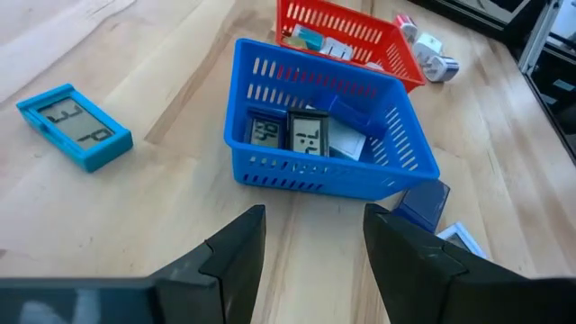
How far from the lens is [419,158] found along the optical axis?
22.3cm

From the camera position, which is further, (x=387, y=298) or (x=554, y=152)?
(x=554, y=152)

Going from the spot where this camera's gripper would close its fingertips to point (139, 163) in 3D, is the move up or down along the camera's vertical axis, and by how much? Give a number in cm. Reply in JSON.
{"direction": "up", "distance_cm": 2.0}

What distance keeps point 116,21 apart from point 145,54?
0.055 meters

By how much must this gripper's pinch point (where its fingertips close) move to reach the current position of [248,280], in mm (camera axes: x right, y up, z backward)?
(-21, -12, 32)

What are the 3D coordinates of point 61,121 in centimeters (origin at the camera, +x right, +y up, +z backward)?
(-15.3, 2.9, -19.2)

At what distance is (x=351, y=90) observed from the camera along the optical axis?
0.271 m

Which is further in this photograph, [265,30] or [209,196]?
[265,30]

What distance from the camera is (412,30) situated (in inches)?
17.48

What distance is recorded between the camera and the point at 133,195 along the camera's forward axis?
0.191 metres

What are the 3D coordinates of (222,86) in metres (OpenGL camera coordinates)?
(-0.064, 0.074, -0.277)

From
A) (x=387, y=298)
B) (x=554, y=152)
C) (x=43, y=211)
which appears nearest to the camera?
(x=387, y=298)

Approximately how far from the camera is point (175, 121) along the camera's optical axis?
9.33 inches

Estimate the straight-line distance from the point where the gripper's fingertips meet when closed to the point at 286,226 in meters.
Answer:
0.107

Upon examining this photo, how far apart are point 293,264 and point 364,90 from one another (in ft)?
0.555

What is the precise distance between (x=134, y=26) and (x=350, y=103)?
227mm

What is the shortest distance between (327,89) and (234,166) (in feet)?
0.406

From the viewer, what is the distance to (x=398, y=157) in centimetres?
24.4

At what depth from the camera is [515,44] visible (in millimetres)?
602

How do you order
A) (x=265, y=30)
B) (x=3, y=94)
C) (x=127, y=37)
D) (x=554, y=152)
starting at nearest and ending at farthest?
(x=3, y=94) < (x=127, y=37) < (x=265, y=30) < (x=554, y=152)

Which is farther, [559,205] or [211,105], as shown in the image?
[559,205]

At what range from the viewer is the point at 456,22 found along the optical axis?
2.009ft

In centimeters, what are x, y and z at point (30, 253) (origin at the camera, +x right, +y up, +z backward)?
(-14.1, -4.8, -15.6)

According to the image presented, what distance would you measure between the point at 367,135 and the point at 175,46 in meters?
0.208

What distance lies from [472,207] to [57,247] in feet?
1.097

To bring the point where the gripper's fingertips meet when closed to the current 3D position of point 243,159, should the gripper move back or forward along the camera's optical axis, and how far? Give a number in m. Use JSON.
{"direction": "forward", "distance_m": 0.075}

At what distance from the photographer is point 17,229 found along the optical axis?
0.526ft
